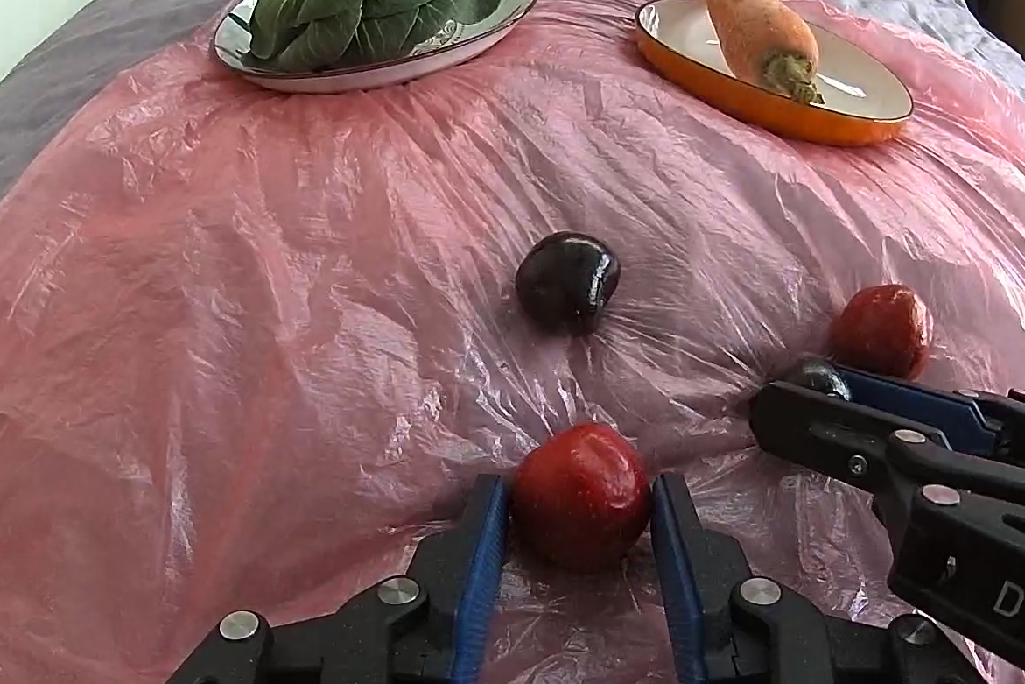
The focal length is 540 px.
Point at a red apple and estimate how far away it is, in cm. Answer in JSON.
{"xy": [579, 500], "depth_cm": 10.9}
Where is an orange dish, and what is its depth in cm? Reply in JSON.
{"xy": [866, 104], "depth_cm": 25.2}
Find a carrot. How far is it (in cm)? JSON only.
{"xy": [768, 45], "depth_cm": 21.8}
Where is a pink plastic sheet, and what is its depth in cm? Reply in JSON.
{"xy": [233, 346], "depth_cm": 11.7}
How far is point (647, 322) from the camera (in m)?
0.152
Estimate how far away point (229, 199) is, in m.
0.143
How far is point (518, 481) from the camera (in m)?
0.114
